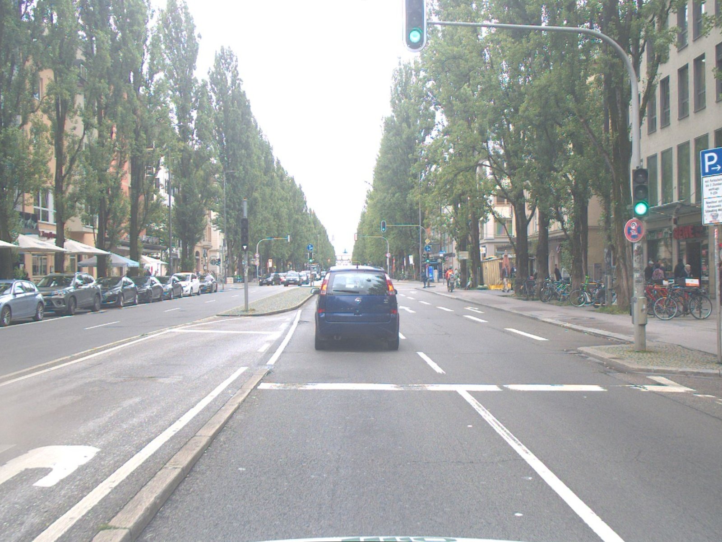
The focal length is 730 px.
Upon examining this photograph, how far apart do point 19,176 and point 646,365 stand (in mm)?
31581

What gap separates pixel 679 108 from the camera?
3674 cm

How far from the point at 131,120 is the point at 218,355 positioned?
3999 cm

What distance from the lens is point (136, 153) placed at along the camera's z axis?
5397 cm

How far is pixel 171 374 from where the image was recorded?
34.4 feet

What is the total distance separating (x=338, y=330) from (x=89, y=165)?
39.3m

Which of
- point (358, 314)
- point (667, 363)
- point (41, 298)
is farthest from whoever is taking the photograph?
point (41, 298)

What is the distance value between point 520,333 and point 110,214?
124 ft

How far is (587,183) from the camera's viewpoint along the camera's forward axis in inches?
1058

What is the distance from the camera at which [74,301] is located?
94.6 feet

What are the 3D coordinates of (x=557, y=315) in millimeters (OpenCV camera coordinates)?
(6682, 1431, 24822)

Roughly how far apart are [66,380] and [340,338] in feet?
17.0

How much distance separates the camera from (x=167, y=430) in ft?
22.2

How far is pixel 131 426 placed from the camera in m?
6.88

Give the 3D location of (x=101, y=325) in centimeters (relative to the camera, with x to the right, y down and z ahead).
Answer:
(-798, 161, 2245)

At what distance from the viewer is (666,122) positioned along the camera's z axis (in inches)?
1530

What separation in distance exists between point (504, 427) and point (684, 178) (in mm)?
33748

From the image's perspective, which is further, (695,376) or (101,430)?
(695,376)

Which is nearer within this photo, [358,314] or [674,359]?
[674,359]

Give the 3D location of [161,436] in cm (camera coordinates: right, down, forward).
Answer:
(-173, 138, 635)

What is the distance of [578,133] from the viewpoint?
2600cm

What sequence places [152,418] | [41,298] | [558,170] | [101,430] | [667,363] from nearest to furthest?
[101,430]
[152,418]
[667,363]
[41,298]
[558,170]

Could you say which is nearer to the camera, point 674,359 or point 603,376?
point 603,376
